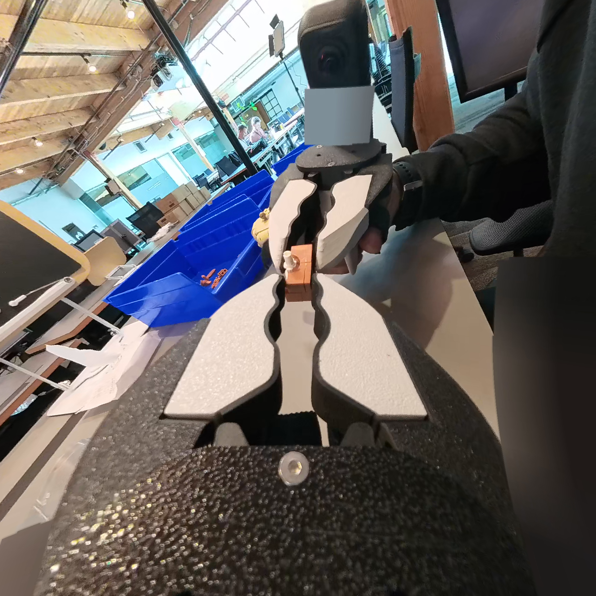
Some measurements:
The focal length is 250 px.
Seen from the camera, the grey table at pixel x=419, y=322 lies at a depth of 210 millimeters.
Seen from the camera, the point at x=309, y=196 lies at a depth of 187 millimeters.
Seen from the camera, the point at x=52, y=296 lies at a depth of 501 millimeters.
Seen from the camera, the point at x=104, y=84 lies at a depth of 4672 millimeters.
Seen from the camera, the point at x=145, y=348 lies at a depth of 420 millimeters.
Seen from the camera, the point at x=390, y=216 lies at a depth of 258 millimeters.
